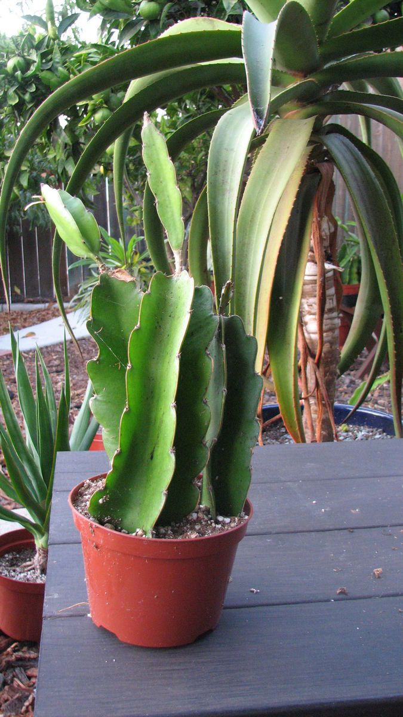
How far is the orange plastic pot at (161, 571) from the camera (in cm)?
59.0
